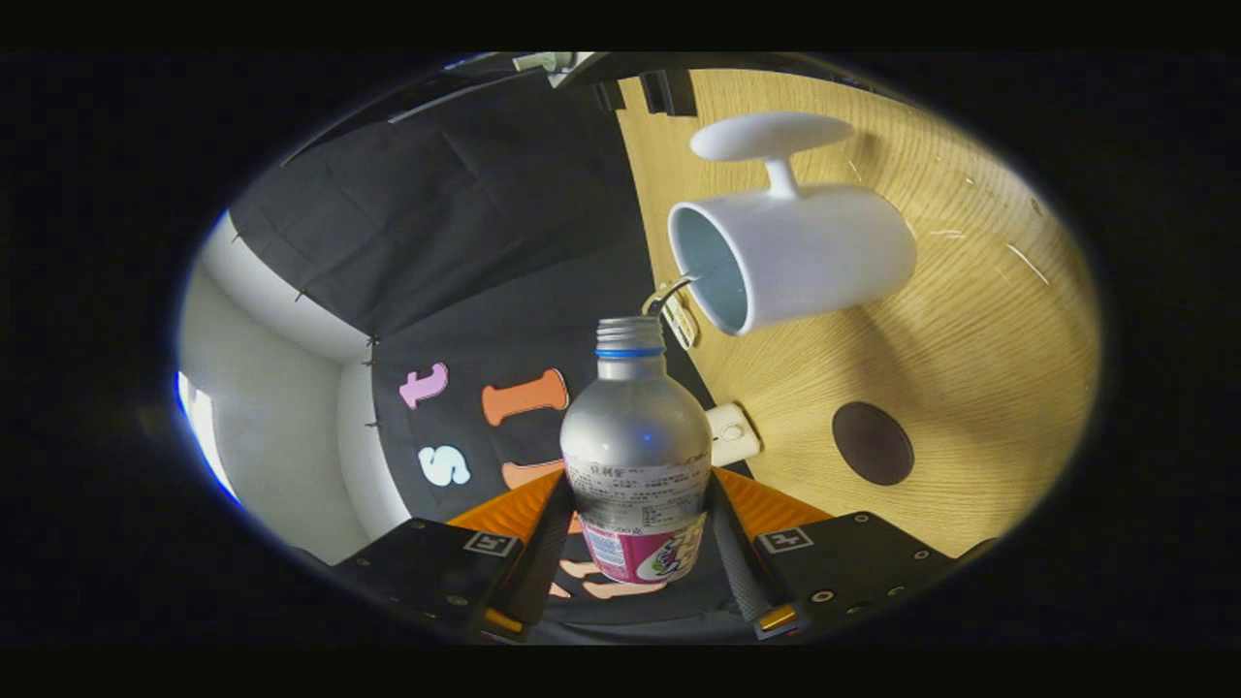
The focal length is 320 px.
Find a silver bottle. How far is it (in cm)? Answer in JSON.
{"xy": [635, 432], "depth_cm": 10.4}
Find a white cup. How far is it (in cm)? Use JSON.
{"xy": [808, 250], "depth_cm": 8.9}
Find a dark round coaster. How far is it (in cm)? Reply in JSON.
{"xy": [873, 442], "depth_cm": 17.6}
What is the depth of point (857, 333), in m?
0.16
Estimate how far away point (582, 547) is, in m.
0.76
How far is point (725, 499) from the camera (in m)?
0.11
